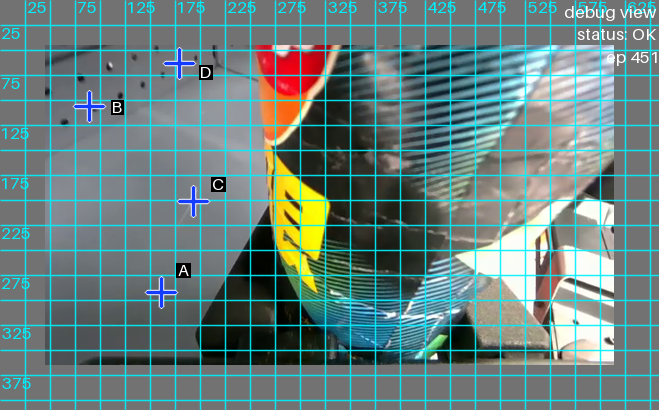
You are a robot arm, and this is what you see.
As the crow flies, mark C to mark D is 159 mm.
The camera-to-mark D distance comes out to 268 mm.
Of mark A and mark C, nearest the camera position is mark A.
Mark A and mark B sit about 144 mm from each other.
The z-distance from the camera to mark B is 200 mm.
